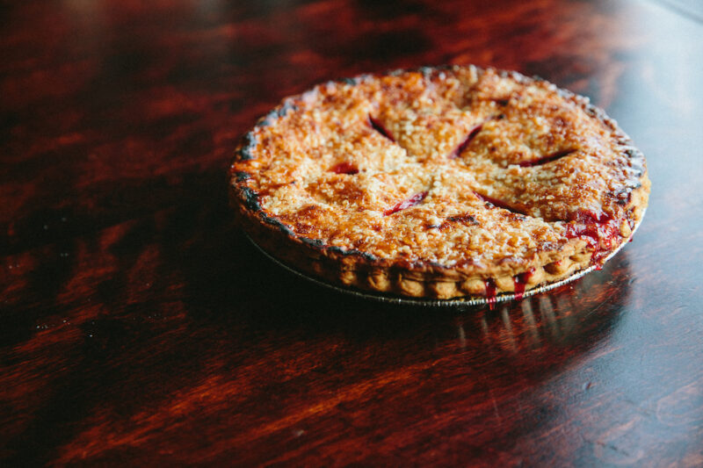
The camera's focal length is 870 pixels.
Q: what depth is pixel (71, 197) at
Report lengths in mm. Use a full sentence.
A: From where the picture was taken, pixel (71, 197) is about 622 mm away.
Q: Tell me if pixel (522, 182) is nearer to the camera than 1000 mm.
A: yep
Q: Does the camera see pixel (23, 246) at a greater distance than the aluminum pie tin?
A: yep
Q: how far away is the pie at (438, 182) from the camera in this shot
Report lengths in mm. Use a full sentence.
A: From the lens, the pie at (438, 182) is about 529 mm away.
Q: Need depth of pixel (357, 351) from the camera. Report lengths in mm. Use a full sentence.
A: The z-distance from the camera to pixel (357, 351) is 484 mm.
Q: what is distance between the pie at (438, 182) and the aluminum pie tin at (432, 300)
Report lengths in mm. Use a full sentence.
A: The vector from the pie at (438, 182) to the aluminum pie tin at (432, 300) has a length of 96 mm.
